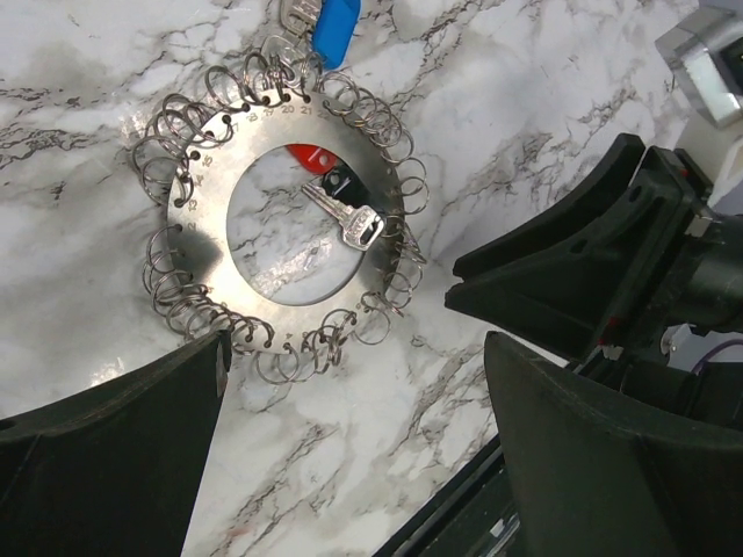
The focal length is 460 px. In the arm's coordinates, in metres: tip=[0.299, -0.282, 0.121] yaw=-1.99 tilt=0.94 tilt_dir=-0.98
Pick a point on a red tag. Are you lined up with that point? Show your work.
Red tag: at (316, 159)
Where the gripper would land if lowered vertically: (242, 300)
Gap right in the image: about 0.043 m
Gap up in the image: about 0.074 m
Image right, in the arm's axes = (cos(yaw), sin(yaw)) = (cos(-1.99), sin(-1.99)) = (-0.407, -0.913)
Image up, in the arm's axes = (-sin(yaw), cos(yaw)) = (0.913, -0.407)
Move = gap right * image right + gap up * image up = 0.043 * (-0.407, -0.913) + 0.074 * (0.913, -0.407) = (0.050, -0.069) m
Target = tip + move = (0.299, -0.282) + (0.050, -0.069) = (0.349, -0.351) m
Length of the move = sqrt(0.050^2 + (-0.069)^2) = 0.085 m
Lined up (within 0.02 m)? 0.085 >= 0.02, so no
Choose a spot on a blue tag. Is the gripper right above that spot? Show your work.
Blue tag: at (326, 45)
Where the gripper would land if lowered vertically: (242, 300)
Gap right in the image: about 0.047 m
Gap up in the image: about 0.131 m
Image right, in the arm's axes = (cos(yaw), sin(yaw)) = (cos(-1.99), sin(-1.99)) = (-0.407, -0.913)
Image up, in the arm's axes = (-sin(yaw), cos(yaw)) = (0.913, -0.407)
Move = gap right * image right + gap up * image up = 0.047 * (-0.407, -0.913) + 0.131 * (0.913, -0.407) = (0.100, -0.096) m
Target = tip + move = (0.299, -0.282) + (0.100, -0.096) = (0.399, -0.378) m
Length of the move = sqrt(0.100^2 + (-0.096)^2) = 0.139 m
Lined up (within 0.02 m)? 0.139 >= 0.02, so no
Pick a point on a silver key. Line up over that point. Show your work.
Silver key: at (362, 225)
Where the gripper would land if lowered vertically: (242, 300)
Gap right in the image: about 0.072 m
Gap up in the image: about 0.038 m
Image right, in the arm's axes = (cos(yaw), sin(yaw)) = (cos(-1.99), sin(-1.99)) = (-0.407, -0.913)
Image up, in the arm's axes = (-sin(yaw), cos(yaw)) = (0.913, -0.407)
Move = gap right * image right + gap up * image up = 0.072 * (-0.407, -0.913) + 0.038 * (0.913, -0.407) = (0.005, -0.081) m
Target = tip + move = (0.299, -0.282) + (0.005, -0.081) = (0.304, -0.363) m
Length of the move = sqrt(0.005^2 + (-0.081)^2) = 0.081 m
Lined up before moving (within 0.02 m)? 0.081 >= 0.02, so no
